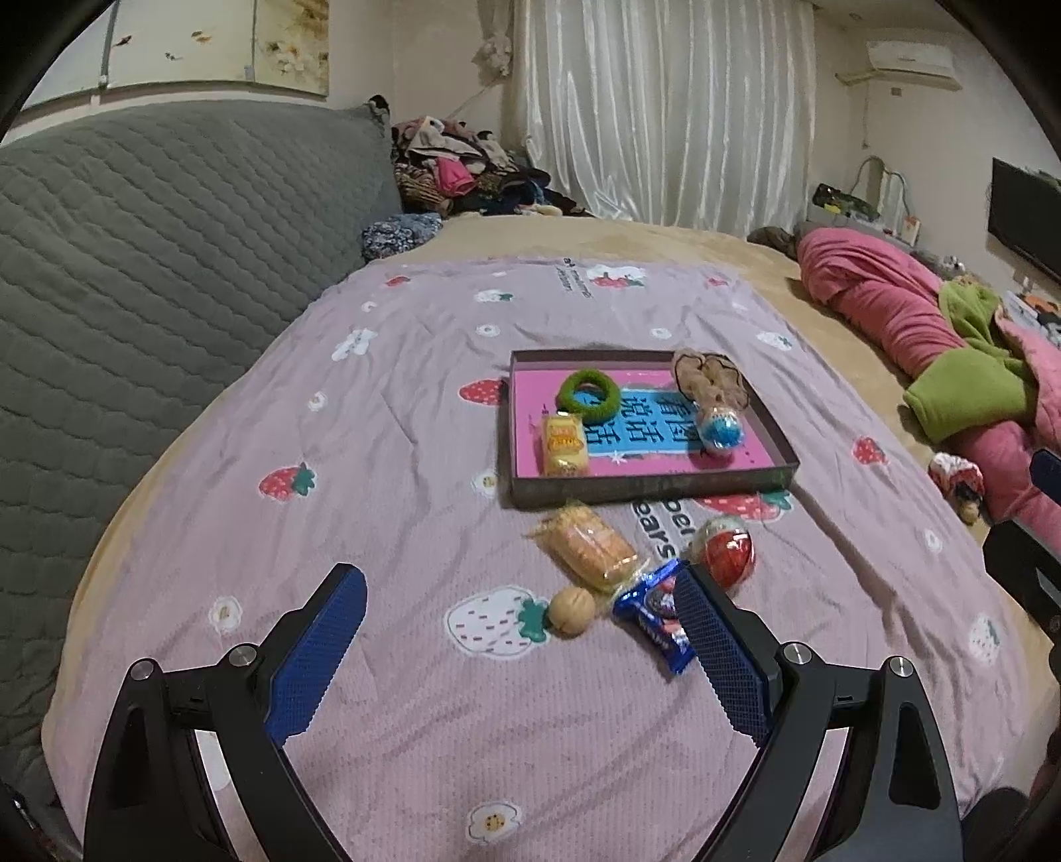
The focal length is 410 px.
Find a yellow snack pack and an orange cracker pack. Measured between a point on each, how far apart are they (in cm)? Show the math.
Yellow snack pack: pixel (564, 442), depth ≈ 38.9 cm
Orange cracker pack: pixel (589, 546), depth ≈ 30.3 cm
Gap across the image ≈ 8.2 cm
Depth gap = 38.9 − 30.3 = 8.6 cm
Distance = √(gap across the image² + depth gap²) = √(8.2² + 8.6²) = 11.9 cm
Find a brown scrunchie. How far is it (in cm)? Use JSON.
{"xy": [713, 381], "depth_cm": 47.5}
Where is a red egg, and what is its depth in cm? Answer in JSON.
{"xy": [727, 559], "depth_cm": 26.6}
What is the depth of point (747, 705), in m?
0.064
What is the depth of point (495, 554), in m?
0.327
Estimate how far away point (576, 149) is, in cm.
195.7
